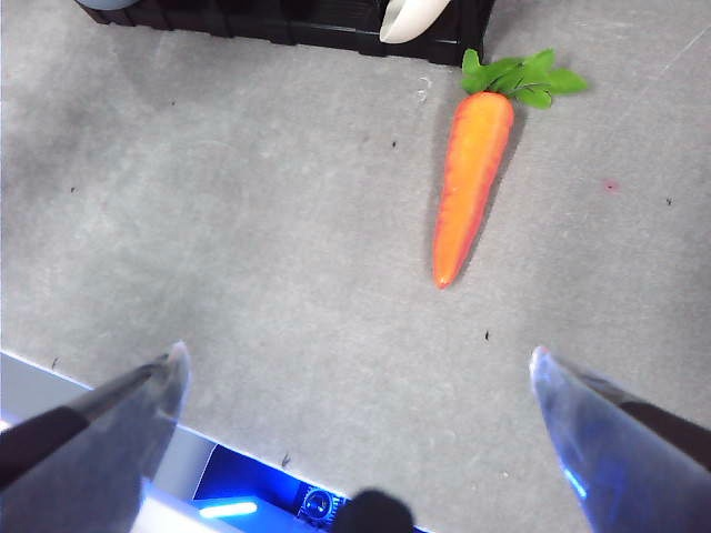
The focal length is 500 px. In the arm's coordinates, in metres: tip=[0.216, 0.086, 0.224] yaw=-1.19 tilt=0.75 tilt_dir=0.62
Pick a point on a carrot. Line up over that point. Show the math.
Carrot: at (482, 122)
Where the gripper would land: (431, 416)
Error right in the picture: about 0.046 m
Error up in the picture: about 0.190 m
Picture right, in the arm's axes = (cos(yaw), sin(yaw)) = (cos(-1.19), sin(-1.19)) = (0.372, -0.928)
Picture up, in the arm's axes = (-sin(yaw), cos(yaw)) = (0.928, 0.372)
Move = error right * picture right + error up * picture up = 0.046 * (0.372, -0.928) + 0.190 * (0.928, 0.372) = (0.193, 0.028) m
Goal = tip + move = (0.216, 0.086) + (0.193, 0.028) = (0.409, 0.114) m
Distance to move = sqrt(0.193^2 + 0.028^2) = 0.195 m
Lined up before the move (within 0.02 m)? 0.195 >= 0.02, so no
